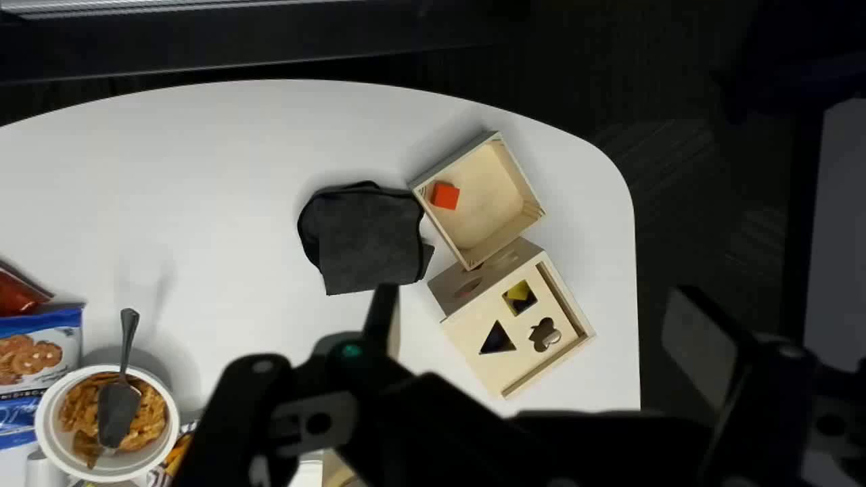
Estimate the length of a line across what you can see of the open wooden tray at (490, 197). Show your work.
True size ≈ 13.9 cm
Opposite edges: (450, 156), (509, 244)
Size in pixels = sqrt((509 - 450)^2 + (244 - 156)^2) = 106 px
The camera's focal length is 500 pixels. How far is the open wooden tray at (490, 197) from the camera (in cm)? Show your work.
Depth = focal length * true size / size in pixels = 500 * 13.9 / 106 = 65.6 cm
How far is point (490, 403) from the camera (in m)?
0.768
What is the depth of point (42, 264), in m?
0.603
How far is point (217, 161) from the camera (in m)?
0.617
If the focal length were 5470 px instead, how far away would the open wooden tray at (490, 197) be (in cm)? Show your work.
Depth = focal length * true size / size in pixels = 5470 * 13.9 / 106 = 717.3 cm
